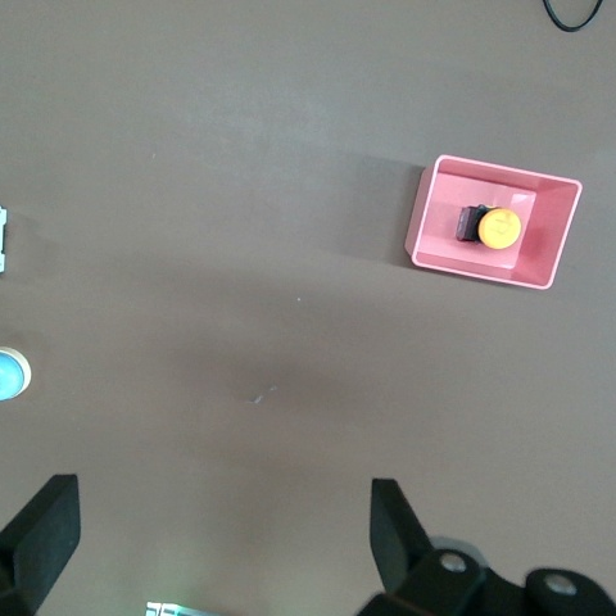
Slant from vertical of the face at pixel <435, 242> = 89 degrees
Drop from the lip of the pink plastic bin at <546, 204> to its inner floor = 0.068 m
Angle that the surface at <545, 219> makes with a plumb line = 4 degrees
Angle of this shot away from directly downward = 13 degrees
